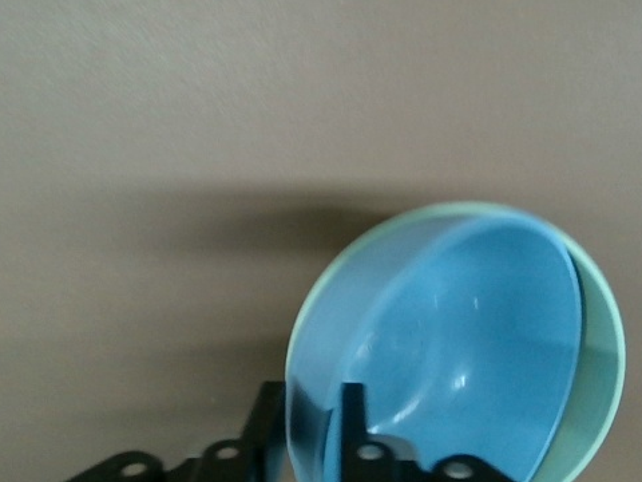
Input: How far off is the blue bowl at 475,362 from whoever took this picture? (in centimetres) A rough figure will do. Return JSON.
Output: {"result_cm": 21}
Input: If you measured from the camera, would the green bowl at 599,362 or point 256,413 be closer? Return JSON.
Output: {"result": "point 256,413"}
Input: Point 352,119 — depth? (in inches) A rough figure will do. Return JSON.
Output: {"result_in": 9}
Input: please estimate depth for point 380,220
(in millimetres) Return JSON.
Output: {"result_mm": 236}
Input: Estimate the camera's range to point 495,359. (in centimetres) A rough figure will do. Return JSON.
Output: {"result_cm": 21}
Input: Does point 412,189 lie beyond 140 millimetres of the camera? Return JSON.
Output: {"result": true}
